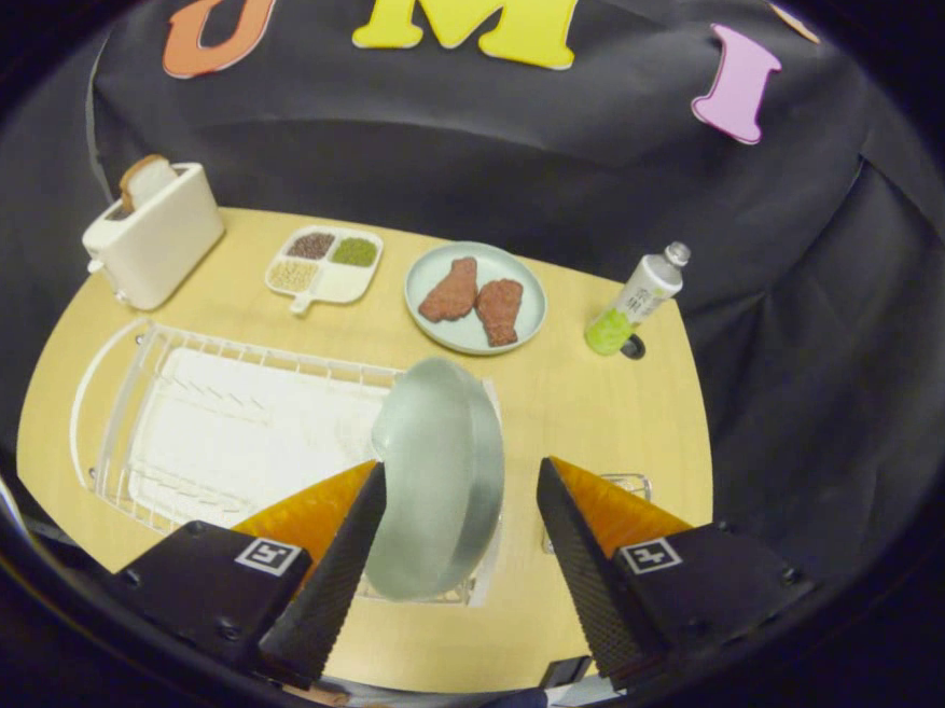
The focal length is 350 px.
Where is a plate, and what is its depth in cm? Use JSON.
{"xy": [461, 335], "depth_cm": 45.1}
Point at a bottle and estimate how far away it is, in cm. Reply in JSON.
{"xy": [657, 281], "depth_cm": 34.5}
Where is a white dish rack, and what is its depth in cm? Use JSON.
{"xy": [241, 418], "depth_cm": 31.4}
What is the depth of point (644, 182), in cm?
49.7
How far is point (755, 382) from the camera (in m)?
0.635
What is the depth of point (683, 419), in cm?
42.8
